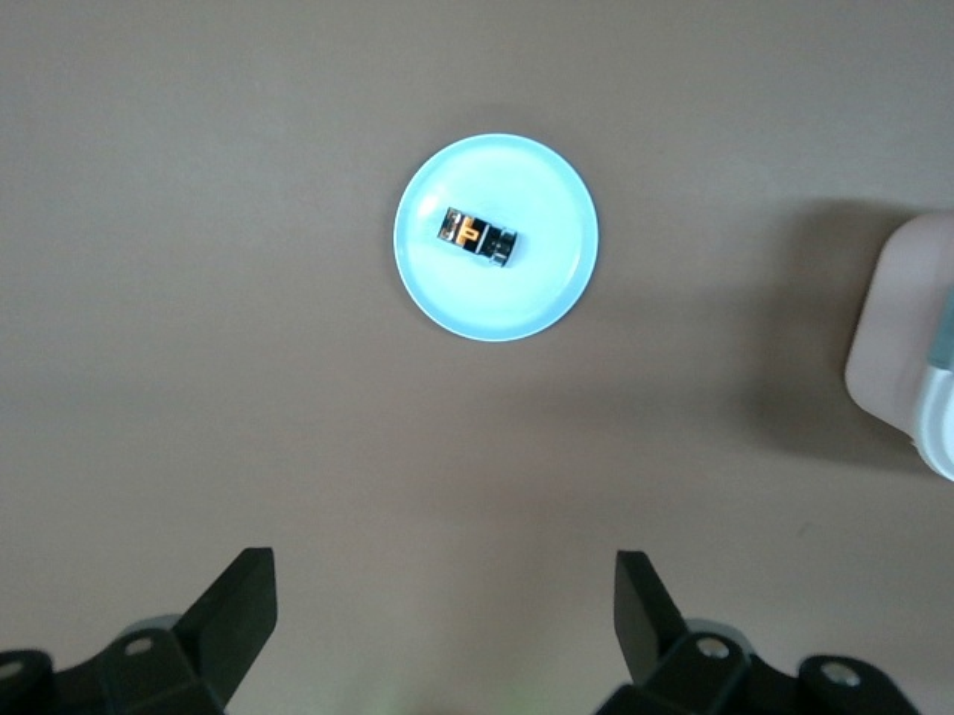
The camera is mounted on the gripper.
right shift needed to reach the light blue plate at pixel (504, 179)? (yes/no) Yes.
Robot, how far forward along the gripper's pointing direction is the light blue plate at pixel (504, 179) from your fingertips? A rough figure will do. About 15 inches along the axis.
